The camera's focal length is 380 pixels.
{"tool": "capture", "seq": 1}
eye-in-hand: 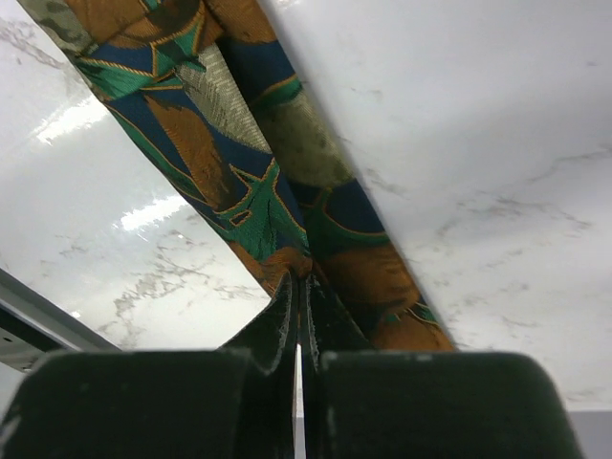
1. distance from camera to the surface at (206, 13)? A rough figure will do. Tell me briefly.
It's roughly 96 mm from the lens.
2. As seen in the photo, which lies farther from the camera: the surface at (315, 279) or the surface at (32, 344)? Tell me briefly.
It would be the surface at (32, 344).
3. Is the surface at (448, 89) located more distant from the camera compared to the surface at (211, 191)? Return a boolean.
false
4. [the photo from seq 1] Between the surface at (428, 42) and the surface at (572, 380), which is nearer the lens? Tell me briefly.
It's the surface at (428, 42).
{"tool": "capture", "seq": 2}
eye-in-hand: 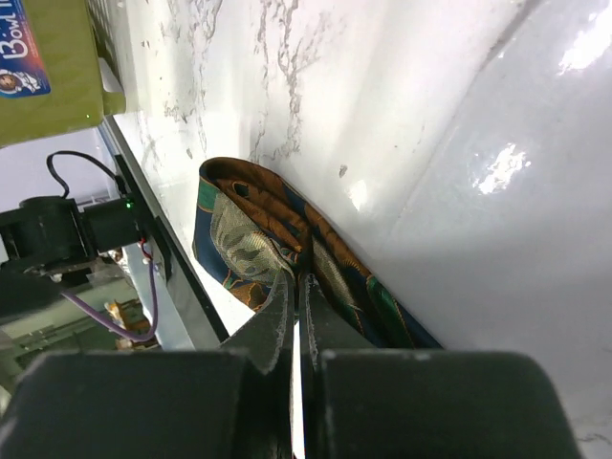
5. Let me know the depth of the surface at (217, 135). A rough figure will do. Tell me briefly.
Roughly 213 mm from the viewpoint.
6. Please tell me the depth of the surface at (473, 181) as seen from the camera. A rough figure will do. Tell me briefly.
It's about 89 mm away.
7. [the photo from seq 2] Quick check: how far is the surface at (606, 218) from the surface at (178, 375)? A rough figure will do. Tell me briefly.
Somewhere around 78 mm.
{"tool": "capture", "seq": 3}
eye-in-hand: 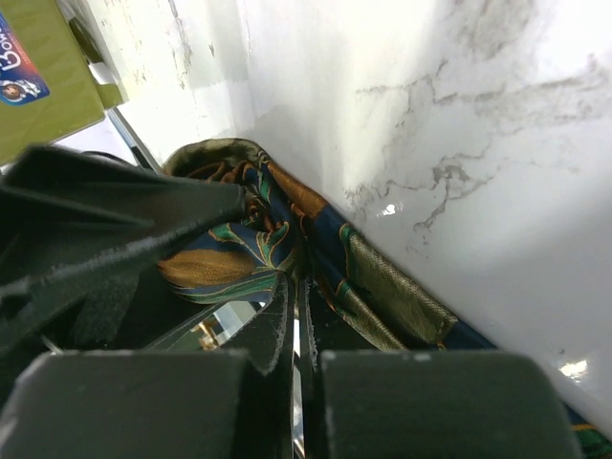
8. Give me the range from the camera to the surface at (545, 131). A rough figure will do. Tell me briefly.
Maybe 55 mm.
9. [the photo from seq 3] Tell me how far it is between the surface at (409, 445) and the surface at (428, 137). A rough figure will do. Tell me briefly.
approx 60 mm
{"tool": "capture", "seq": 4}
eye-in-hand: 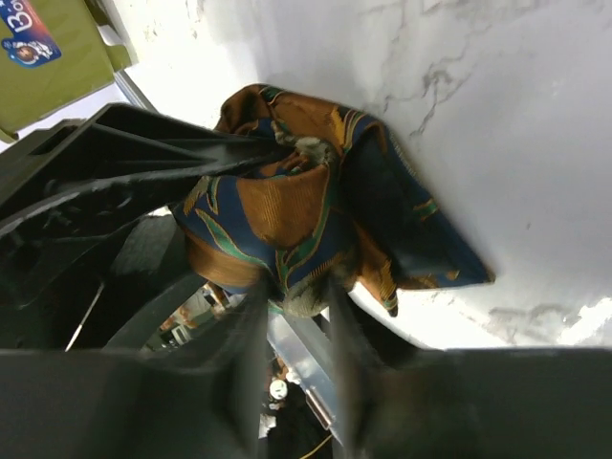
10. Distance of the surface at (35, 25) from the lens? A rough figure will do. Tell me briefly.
363 mm or so.
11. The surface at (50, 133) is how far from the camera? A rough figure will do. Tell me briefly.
The camera is 148 mm from the surface at (50, 133).
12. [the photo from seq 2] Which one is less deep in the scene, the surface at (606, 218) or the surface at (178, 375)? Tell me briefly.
Pretty sure it's the surface at (178, 375).
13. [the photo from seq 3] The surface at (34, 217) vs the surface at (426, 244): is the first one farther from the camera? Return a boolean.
true
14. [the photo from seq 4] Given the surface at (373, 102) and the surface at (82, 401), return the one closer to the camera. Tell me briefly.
The surface at (82, 401) is nearer.
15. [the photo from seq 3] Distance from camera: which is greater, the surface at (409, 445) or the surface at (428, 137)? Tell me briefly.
That would be the surface at (428, 137).
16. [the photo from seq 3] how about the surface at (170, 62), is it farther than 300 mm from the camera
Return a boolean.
false
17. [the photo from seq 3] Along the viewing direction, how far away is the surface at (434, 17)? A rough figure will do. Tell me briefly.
That's 61 mm.
